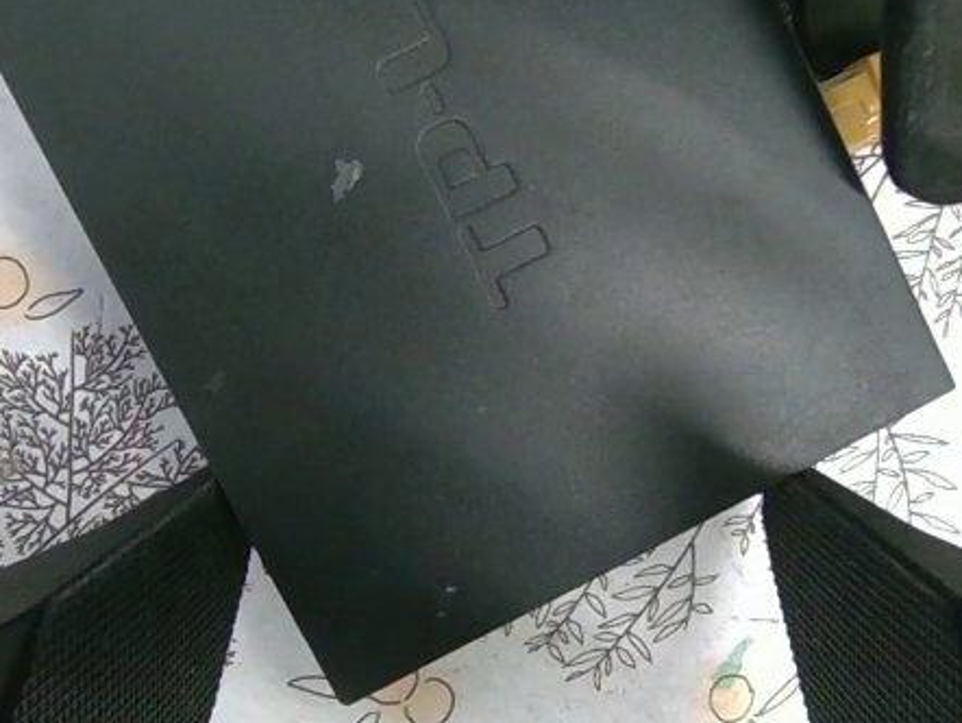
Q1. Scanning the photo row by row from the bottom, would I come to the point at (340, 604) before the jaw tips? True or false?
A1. True.

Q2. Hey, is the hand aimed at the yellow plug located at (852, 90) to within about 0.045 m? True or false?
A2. False.

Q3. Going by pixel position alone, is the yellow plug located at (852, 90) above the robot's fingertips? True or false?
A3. True.

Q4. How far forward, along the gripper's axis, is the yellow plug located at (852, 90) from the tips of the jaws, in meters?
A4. 0.048 m.

